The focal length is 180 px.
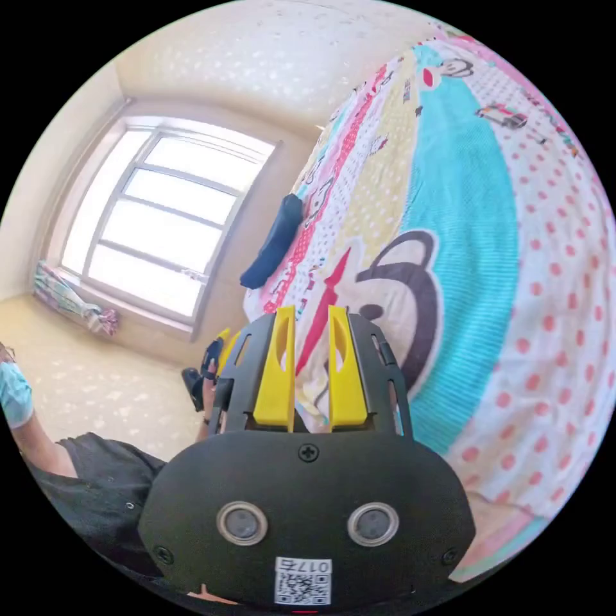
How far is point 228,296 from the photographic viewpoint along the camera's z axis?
1.38m

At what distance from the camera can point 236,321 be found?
142.5 centimetres

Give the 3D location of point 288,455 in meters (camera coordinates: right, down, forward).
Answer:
(-0.006, 0.041, 0.042)

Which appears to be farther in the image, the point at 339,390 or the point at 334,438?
the point at 339,390

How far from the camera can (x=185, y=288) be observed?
1.34 meters

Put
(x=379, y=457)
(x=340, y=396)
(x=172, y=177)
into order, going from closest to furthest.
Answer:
1. (x=379, y=457)
2. (x=340, y=396)
3. (x=172, y=177)

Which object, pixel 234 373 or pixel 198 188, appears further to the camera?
pixel 198 188

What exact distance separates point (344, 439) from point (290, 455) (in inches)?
0.65

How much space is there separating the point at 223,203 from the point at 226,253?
530 mm

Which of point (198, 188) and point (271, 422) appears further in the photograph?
point (198, 188)

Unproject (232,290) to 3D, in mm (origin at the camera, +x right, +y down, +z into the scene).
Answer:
(-615, -192, 1384)

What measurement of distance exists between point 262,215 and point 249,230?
16.3 cm

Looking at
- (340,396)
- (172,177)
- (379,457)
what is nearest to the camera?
(379,457)

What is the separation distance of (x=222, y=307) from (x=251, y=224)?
2.362 ft

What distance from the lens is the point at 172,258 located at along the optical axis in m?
1.25

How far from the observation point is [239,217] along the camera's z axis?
1.29 metres

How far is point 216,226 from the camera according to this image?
1357mm

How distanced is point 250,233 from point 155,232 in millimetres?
885

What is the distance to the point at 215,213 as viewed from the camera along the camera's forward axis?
134.3 cm

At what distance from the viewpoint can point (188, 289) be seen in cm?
135.8

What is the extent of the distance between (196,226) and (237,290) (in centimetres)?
72.0

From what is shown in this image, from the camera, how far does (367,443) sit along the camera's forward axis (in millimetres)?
44

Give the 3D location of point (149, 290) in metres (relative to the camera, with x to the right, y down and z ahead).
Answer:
(-1.378, -0.205, 1.188)
